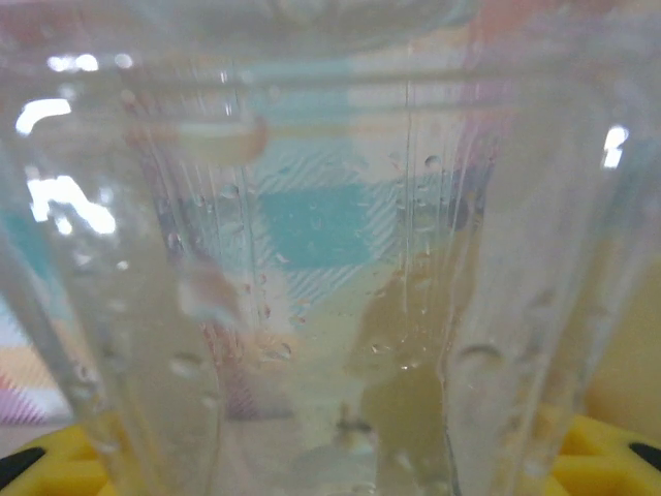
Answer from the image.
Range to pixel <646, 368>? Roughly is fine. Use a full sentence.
From the viewpoint of this photo, pixel <646, 368> is 31 cm away.
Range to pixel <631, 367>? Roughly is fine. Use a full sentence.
From the viewpoint of this photo, pixel <631, 367> is 31 cm away.
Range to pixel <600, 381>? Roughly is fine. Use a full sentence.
From the viewpoint of this photo, pixel <600, 381> is 32 cm away.
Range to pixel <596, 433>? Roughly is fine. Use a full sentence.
From the viewpoint of this photo, pixel <596, 433> is 6 cm away.
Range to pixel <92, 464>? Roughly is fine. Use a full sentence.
From the viewpoint of this photo, pixel <92, 464> is 6 cm away.
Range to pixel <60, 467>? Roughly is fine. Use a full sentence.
From the viewpoint of this photo, pixel <60, 467> is 6 cm away.
